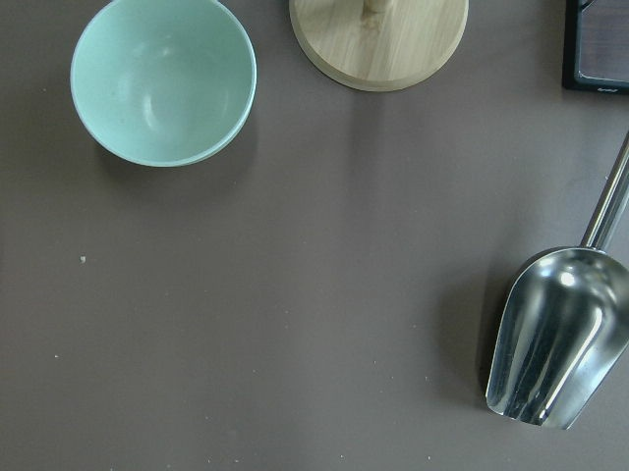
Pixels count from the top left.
> What is the true 3D distance from pixel x=545, y=354 to the pale green bowl at x=161, y=78?
Somewhere around 374 mm.
> Along the viewing direction, how far away is the metal scoop at x=554, y=343?
342 mm from the camera.
> Check whether the distance from the camera to pixel x=607, y=448 exceeds 300 mm.
Yep.
